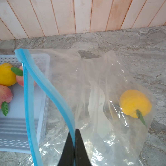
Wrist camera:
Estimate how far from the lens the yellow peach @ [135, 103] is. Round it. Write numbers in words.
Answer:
Eleven inches.
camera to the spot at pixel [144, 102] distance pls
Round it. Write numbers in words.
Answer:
Eleven inches.
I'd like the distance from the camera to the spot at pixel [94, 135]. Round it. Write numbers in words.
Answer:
Twelve inches.
